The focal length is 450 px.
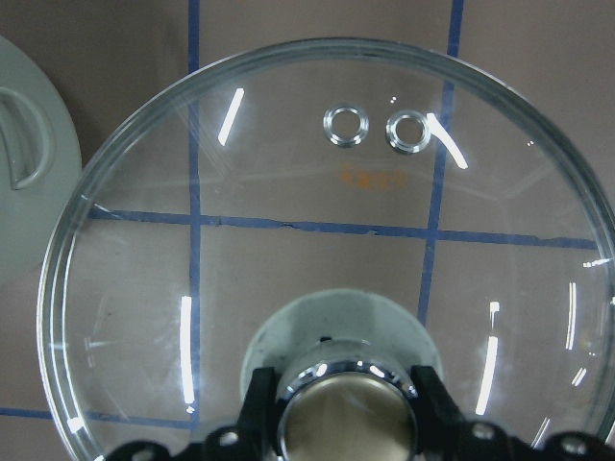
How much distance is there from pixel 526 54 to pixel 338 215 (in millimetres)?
226

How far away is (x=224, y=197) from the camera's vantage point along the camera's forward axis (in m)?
0.45

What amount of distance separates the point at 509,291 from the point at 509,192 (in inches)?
4.05

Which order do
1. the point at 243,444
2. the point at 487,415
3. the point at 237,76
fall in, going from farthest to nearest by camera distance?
the point at 487,415
the point at 237,76
the point at 243,444

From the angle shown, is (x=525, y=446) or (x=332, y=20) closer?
(x=525, y=446)

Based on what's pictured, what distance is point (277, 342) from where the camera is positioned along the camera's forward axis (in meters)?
0.15

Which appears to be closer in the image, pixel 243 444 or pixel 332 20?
pixel 243 444

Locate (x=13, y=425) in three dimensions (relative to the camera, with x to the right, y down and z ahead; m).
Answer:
(-0.343, 0.227, 0.514)

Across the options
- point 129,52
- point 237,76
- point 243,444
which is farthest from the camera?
point 129,52

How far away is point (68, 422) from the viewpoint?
0.19 meters

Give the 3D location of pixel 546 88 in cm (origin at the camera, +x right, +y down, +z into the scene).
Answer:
(21.9, -13.1, 41.2)

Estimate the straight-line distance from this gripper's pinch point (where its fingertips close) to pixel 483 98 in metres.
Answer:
0.12

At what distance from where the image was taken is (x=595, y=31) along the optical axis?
15.73 inches

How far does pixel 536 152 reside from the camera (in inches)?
7.04

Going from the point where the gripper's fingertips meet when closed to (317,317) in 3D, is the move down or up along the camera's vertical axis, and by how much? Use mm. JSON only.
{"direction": "up", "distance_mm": 28}

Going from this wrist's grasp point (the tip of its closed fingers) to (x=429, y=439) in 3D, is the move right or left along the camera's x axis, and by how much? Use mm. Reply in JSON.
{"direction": "right", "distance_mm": 24}

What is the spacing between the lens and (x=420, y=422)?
140 millimetres

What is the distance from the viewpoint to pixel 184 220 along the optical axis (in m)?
0.45

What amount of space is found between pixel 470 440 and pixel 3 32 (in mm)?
509

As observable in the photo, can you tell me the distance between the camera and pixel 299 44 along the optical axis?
17.2cm

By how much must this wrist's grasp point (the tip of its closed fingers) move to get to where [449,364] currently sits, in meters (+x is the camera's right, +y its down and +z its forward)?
(0.137, 0.085, 0.316)

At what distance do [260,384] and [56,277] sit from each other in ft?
0.33

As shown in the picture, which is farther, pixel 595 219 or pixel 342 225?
pixel 342 225

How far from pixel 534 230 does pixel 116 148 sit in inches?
15.80

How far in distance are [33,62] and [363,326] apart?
400 mm

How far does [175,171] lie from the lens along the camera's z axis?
43.4 cm

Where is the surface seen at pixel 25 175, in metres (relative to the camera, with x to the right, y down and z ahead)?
(-0.212, -0.041, 0.332)
